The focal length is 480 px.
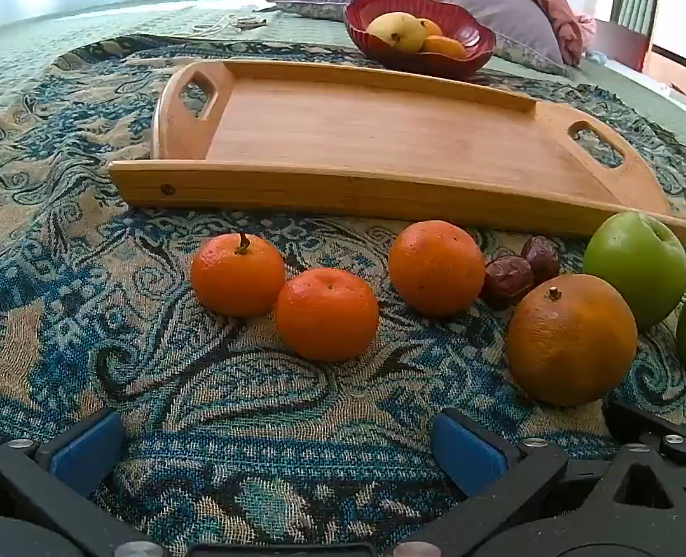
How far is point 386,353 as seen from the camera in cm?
16.9

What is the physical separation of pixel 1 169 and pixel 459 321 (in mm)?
299

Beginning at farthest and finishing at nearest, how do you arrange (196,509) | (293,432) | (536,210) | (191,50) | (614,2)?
(614,2), (191,50), (536,210), (293,432), (196,509)

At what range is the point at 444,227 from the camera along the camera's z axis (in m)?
0.19

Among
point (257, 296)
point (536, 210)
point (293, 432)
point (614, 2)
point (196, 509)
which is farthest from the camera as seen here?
point (614, 2)

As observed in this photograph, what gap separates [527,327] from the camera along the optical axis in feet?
0.52

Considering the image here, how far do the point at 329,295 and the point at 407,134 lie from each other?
0.22 m

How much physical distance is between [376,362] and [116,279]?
110 mm

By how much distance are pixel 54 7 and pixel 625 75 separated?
1.96m

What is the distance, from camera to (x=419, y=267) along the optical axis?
17.9 cm

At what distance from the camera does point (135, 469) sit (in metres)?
0.12

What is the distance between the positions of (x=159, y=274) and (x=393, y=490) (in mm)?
127

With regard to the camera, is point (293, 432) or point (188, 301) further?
point (188, 301)

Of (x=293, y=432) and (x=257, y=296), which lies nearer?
(x=293, y=432)

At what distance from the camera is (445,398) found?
0.16m

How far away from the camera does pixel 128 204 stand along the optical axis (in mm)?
224

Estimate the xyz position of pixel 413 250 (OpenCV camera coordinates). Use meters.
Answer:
(0.027, -0.011, 0.180)

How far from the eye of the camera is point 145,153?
0.27 m

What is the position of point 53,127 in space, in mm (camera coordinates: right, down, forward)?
(-219, -121, 304)

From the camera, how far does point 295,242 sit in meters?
0.22

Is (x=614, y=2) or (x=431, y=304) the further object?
(x=614, y=2)

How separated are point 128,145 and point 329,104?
0.535 ft

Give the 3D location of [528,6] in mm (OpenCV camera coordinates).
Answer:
(429, -603, 872)
